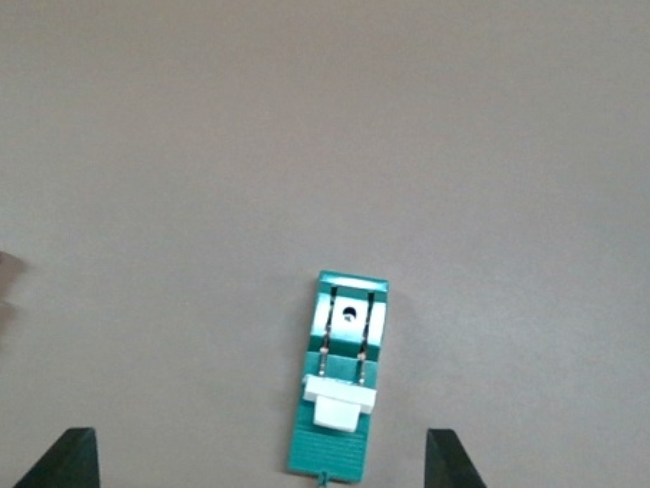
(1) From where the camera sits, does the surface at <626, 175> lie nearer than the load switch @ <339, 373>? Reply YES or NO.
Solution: NO
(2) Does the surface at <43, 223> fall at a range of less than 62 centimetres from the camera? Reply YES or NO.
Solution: YES
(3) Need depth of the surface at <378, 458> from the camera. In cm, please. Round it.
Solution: 33 centimetres
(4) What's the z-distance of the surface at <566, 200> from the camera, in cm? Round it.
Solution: 38 centimetres
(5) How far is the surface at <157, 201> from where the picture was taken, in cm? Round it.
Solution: 38 centimetres
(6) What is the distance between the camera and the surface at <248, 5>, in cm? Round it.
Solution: 43 centimetres
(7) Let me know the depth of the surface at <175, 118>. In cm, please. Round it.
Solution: 40 centimetres
